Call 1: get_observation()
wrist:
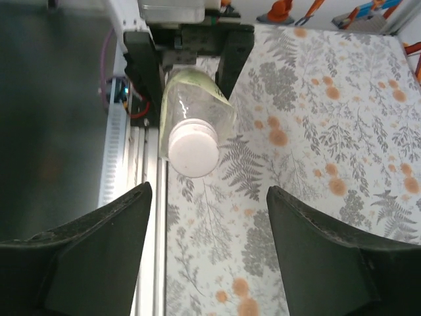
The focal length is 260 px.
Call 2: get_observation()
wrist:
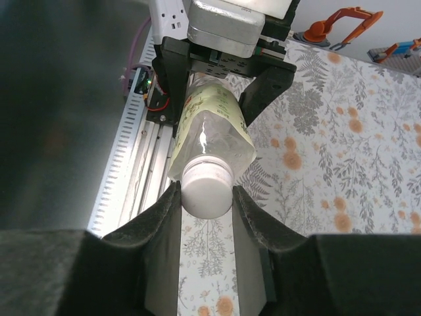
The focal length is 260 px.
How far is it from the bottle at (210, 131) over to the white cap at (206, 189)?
about 4.4 centimeters

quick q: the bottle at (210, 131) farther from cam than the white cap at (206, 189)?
yep

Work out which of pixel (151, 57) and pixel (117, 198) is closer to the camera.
pixel (117, 198)

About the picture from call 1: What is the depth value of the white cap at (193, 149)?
about 14.6 centimeters

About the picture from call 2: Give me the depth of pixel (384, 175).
about 63.1 centimeters

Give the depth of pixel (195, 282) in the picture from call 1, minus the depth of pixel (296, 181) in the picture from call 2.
-10.4 centimeters

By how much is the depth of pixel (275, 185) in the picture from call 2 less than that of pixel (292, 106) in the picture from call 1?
8.9 centimeters

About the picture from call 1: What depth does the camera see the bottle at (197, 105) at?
about 17.3 centimeters

